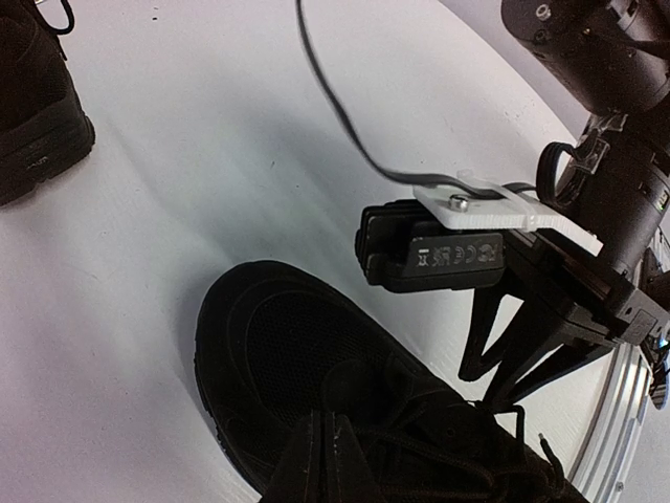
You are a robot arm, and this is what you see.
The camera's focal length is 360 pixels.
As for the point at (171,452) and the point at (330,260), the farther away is the point at (330,260).
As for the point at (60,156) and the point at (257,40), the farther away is the point at (257,40).
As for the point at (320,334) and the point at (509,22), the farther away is the point at (320,334).
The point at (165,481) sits 148 mm from the camera.
